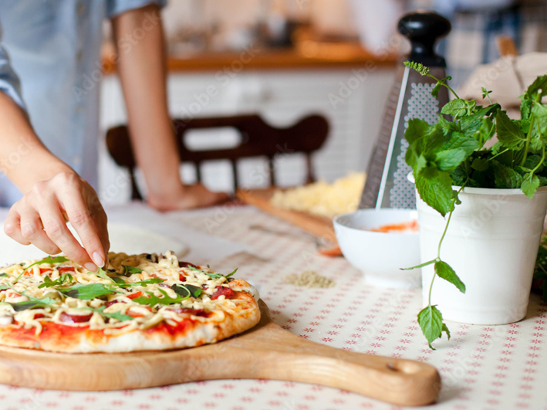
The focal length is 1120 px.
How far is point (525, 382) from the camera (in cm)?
86.2
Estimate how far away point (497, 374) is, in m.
0.88
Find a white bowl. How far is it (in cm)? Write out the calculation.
Location: (380, 246)
Edge pixels: (339, 215), (420, 282)
Span in the image = √((420 - 339)² + (282 - 215)²) = 105 px
Actual span ≈ 9.9 cm
Depth = focal length · actual span / span in the image = 1120 · 9.9 / 105 = 105.6 cm
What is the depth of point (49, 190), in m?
0.98
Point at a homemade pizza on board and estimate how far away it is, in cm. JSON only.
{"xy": [102, 304], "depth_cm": 91.7}
